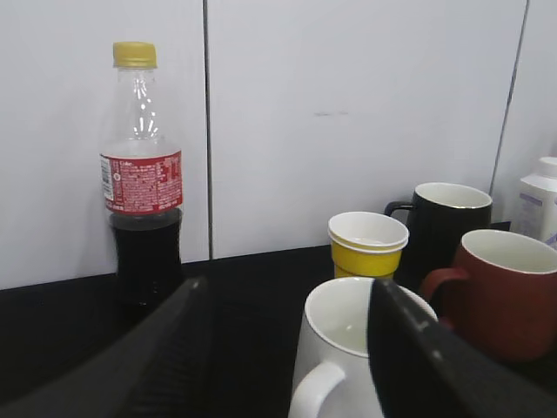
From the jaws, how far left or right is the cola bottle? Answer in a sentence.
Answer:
In the left-right direction, the cola bottle is displaced from the claw by 4.3 inches left.
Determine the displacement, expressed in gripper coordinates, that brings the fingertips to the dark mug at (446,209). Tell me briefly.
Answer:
Go 6.6 inches right, 3.8 inches down and 12.2 inches forward.
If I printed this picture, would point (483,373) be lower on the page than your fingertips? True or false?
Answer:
True.
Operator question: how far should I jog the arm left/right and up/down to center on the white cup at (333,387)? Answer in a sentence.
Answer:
The horizontal and vertical correction to target the white cup at (333,387) is 1.0 inches right and 3.9 inches down.
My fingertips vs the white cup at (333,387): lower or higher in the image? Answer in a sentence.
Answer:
The fingertips are higher in the image.
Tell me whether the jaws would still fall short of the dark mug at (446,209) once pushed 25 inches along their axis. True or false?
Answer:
False
